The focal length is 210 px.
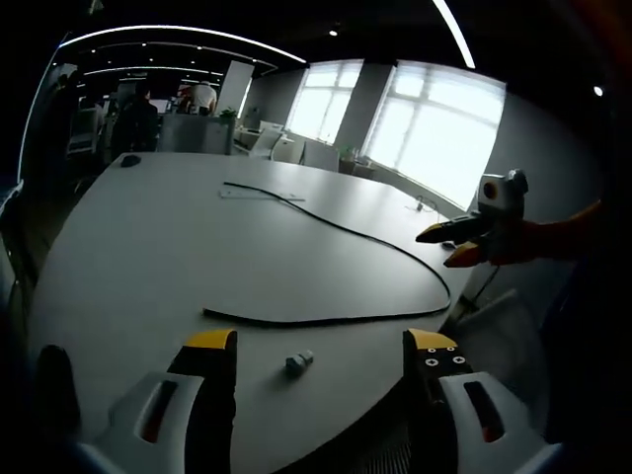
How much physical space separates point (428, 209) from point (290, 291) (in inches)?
69.10

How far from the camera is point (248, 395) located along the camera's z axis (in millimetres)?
162

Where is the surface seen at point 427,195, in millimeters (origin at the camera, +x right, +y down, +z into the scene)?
(1383, -573, 2401)

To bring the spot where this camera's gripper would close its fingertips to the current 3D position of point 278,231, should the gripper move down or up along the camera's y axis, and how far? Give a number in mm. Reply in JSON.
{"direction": "up", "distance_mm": 77}

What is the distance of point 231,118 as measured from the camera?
0.99m

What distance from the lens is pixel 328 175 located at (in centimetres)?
136.3

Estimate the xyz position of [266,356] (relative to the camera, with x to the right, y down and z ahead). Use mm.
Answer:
(-62, 137, 212)

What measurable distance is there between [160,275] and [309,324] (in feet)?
0.77

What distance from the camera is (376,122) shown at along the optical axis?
2.93 m

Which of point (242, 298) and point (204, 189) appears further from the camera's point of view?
point (204, 189)

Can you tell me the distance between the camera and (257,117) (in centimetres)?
580.7

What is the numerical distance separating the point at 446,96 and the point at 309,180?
2.62 metres

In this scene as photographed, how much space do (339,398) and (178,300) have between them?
0.24 metres

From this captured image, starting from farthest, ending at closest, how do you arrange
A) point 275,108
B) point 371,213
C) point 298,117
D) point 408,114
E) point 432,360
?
point 275,108
point 298,117
point 408,114
point 371,213
point 432,360

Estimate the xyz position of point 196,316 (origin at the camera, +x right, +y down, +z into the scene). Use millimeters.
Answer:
(-157, 98, 219)

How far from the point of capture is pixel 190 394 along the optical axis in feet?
0.15

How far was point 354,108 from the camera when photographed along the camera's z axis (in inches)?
124.63

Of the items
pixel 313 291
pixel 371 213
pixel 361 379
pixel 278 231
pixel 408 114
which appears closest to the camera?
pixel 361 379

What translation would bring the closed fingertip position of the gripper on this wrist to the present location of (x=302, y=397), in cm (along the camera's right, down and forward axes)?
(-2.2, 11.3, 6.4)

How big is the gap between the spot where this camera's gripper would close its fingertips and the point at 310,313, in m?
0.19

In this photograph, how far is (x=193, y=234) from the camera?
0.35 m

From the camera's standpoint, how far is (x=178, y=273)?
264 millimetres

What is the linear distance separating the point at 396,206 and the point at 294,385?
3.943 feet

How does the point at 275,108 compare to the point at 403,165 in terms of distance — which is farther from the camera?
the point at 275,108

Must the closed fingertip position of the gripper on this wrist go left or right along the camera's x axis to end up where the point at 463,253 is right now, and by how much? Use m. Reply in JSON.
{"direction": "right", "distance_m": 0.177}

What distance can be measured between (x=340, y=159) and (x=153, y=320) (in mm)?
2808

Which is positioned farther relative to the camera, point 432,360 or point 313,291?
point 313,291
